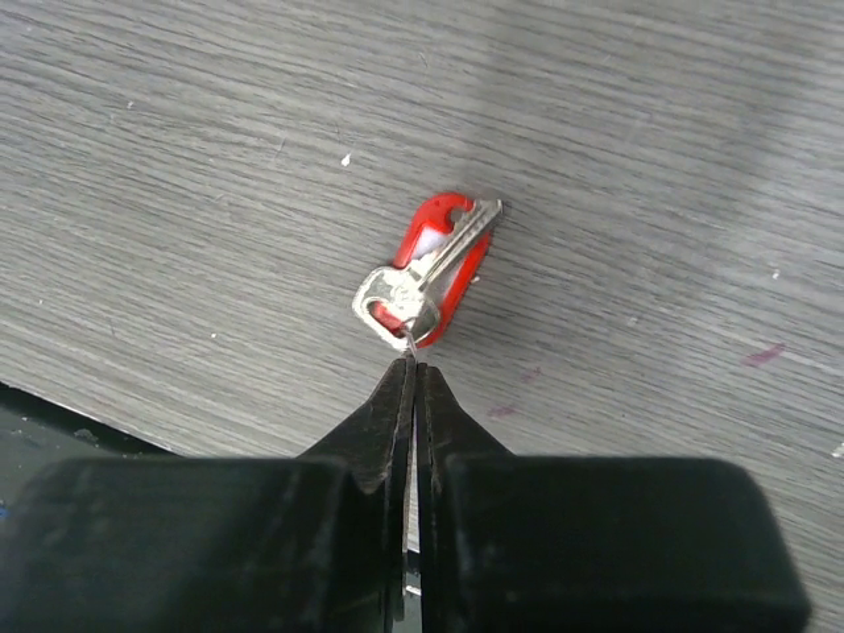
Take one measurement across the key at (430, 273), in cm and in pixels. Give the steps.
Physical size ≈ 5.2 cm
Edges: (375, 329), (500, 203)
Size in pixels = √((500 - 375)² + (329 - 203)²) = 177 px
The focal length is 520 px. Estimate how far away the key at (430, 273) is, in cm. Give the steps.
Distance = focal length × physical size / size in pixels = 520 × 5.2 / 177 = 15.3 cm
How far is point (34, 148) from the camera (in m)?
0.17
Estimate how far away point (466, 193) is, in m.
0.14
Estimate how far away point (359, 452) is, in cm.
8.2
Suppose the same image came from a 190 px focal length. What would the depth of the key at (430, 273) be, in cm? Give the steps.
Distance = focal length × physical size / size in pixels = 190 × 5.2 / 177 = 5.6 cm
